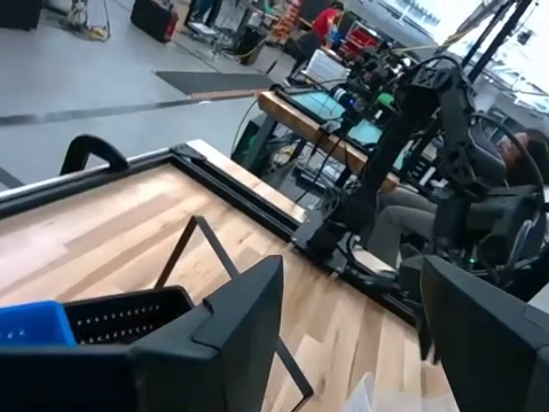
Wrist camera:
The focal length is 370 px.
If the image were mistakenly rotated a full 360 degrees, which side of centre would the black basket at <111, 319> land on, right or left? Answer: Left.
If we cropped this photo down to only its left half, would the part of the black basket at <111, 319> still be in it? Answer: Yes.
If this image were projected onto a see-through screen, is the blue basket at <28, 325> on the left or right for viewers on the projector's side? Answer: Left.
